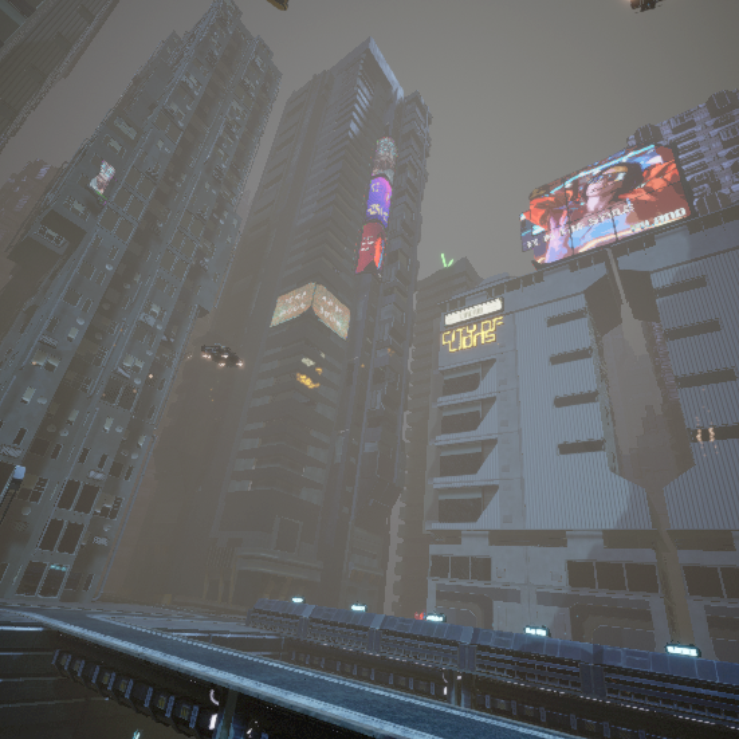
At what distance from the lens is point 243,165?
58927mm

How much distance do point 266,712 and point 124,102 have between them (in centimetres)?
7766

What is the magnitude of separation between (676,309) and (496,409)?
23.0 meters

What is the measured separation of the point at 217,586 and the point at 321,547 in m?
12.6

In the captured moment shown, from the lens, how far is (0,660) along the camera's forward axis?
17.5 metres

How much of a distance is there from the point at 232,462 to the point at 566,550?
41.2 m

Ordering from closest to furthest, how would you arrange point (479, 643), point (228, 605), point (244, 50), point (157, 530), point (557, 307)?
point (479, 643) < point (228, 605) < point (157, 530) < point (557, 307) < point (244, 50)

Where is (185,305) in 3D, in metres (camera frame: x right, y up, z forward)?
(-19.93, 6.86, 46.71)

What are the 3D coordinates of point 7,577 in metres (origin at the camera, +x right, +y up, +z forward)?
(-25.84, -14.87, 29.82)

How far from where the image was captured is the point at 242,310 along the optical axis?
67.9 meters

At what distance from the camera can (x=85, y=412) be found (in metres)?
36.3

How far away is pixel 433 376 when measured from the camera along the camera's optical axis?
228 ft

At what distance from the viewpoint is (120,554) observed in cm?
6275

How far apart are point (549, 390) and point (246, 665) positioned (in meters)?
47.9

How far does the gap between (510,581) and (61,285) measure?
51.9 metres

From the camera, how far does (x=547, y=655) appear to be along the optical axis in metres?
20.1

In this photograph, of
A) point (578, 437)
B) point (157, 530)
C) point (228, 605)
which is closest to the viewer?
point (228, 605)

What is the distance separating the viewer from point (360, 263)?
251 feet

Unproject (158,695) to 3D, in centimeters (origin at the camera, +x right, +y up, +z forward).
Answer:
(-708, -1097, 1390)

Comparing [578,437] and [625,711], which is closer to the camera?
[625,711]

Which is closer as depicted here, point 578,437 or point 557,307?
point 578,437

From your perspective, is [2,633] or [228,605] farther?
[228,605]

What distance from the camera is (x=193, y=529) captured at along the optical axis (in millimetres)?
50672
